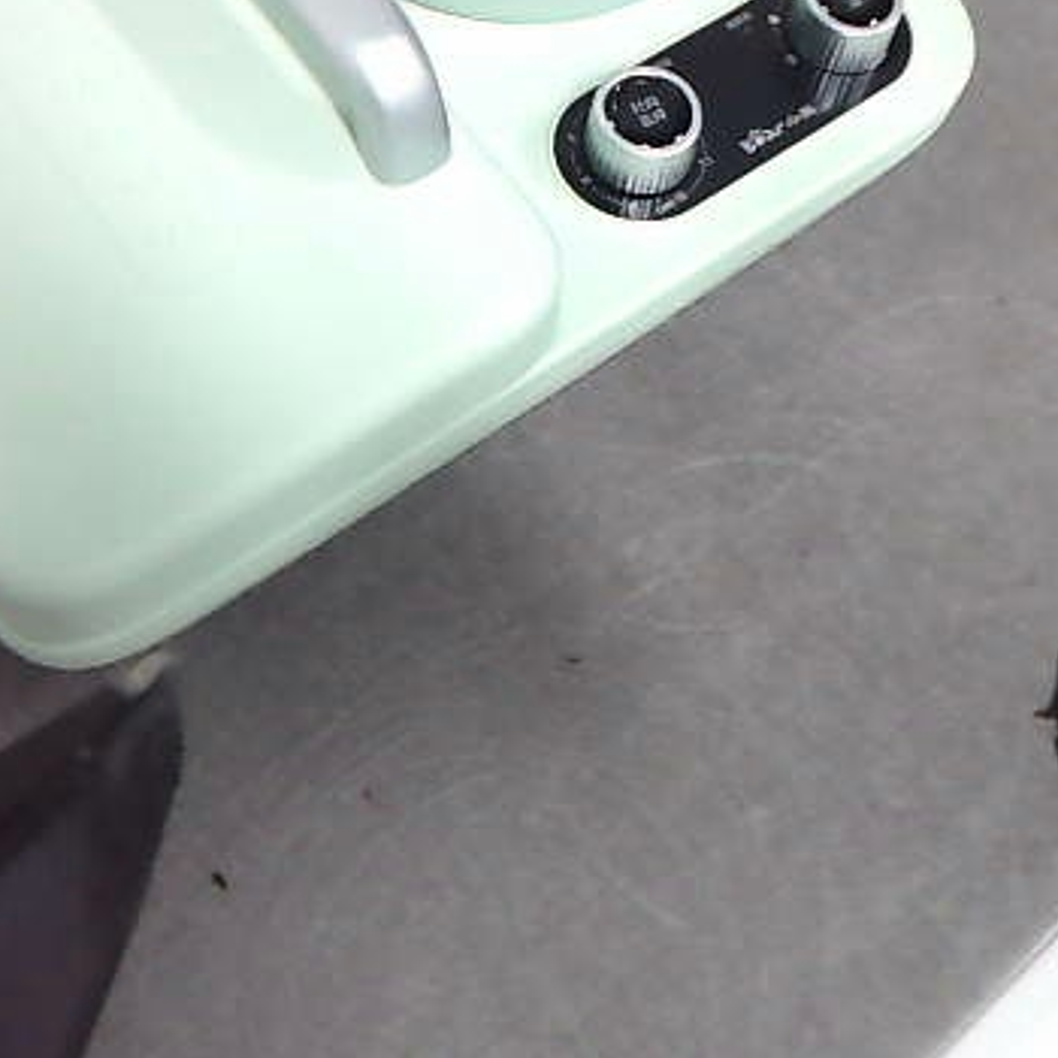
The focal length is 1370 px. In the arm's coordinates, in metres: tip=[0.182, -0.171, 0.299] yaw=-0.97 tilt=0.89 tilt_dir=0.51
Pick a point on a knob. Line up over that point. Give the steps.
Knob: pixel (648, 119)
Where the gripper would land: (511, 1009)
Offset right in the image ≈ 0.028 m
Offset up in the image ≈ 0.227 m
Image right, in the arm's axes = (cos(yaw), sin(yaw)) = (cos(-0.97), sin(-0.97)) = (0.565, -0.825)
Image up, in the arm's axes = (-sin(yaw), cos(yaw)) = (0.825, 0.565)
Move = offset right × image right + offset up × image up = 0.028 × (0.565, -0.825) + 0.227 × (0.825, 0.565) = (0.203, 0.105) m
New position = tip + move = (0.182, -0.171) + (0.203, 0.105) = (0.385, -0.066) m
Length of the move = √(0.203² + 0.105²) = 0.229 m
Lined up before the move (within 0.02 m)? 0.229 ≥ 0.02, so no
